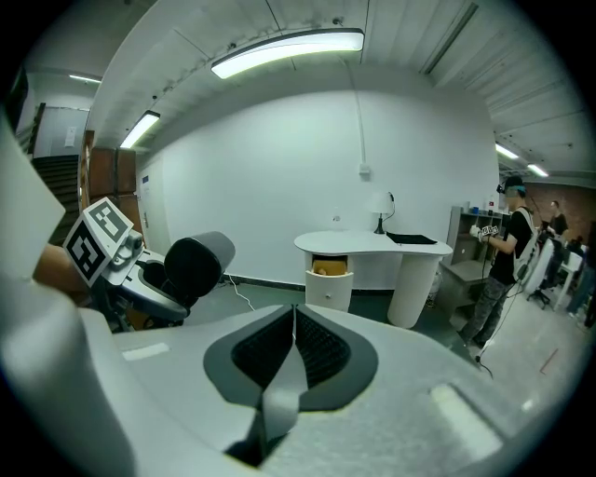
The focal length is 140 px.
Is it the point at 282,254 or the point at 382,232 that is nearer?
the point at 382,232

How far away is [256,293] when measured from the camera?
5.240 feet

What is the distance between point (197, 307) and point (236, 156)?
5.853ft

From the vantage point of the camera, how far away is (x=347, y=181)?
3.999ft

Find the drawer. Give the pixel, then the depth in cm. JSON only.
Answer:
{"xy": [327, 271], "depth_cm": 100.0}

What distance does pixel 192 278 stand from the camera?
0.454 ft

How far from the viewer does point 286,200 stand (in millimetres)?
1399

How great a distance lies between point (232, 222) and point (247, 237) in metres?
0.266

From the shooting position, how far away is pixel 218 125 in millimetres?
1334

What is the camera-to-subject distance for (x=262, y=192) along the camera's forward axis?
143.3 cm

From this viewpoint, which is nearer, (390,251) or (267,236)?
(390,251)

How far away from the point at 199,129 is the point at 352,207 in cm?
219.3

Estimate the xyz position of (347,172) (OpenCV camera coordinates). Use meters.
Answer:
(0.470, -0.604, 1.199)

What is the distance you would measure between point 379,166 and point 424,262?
35.61 inches

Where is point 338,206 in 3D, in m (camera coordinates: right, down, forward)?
(0.395, -0.301, 1.298)

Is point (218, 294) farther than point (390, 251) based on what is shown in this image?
Yes

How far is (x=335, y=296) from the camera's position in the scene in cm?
69.8

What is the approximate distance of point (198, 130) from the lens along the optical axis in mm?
1406
